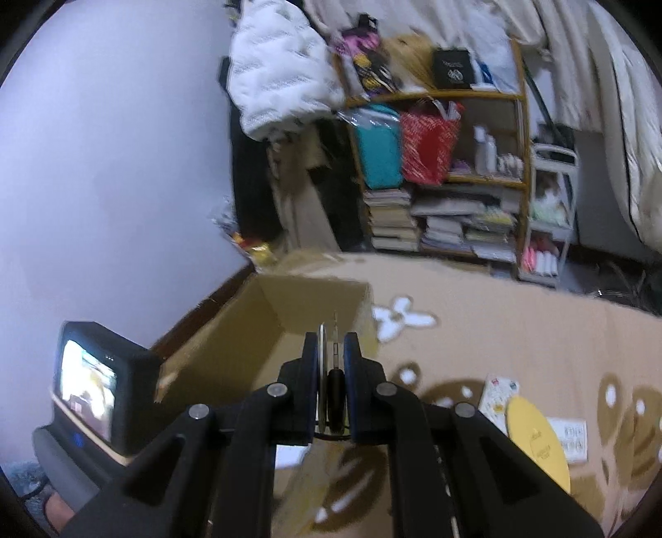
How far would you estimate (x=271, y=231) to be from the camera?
106.3cm

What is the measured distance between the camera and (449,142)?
70.3 centimetres

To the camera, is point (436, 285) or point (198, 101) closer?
point (436, 285)

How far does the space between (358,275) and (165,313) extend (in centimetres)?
98.7

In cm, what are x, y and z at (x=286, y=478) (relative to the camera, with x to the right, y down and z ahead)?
(-4.4, 20.1, 19.0)

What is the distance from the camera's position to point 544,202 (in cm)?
67.2

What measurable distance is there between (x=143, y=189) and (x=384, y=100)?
1.01 meters

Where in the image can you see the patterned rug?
(497, 331)

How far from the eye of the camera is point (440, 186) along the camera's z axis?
88.6 cm

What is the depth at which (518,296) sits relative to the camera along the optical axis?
31.8 cm

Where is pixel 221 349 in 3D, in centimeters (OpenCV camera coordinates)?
(-11.6, 7.9, 24.5)

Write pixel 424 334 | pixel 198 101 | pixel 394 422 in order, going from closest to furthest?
pixel 394 422 < pixel 424 334 < pixel 198 101

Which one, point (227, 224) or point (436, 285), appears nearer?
point (436, 285)

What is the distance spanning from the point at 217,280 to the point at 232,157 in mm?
610

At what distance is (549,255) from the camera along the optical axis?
773 millimetres

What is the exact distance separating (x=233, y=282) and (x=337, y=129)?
2.991 ft

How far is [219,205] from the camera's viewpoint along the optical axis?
108.4 centimetres

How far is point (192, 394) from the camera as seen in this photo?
20.4 centimetres
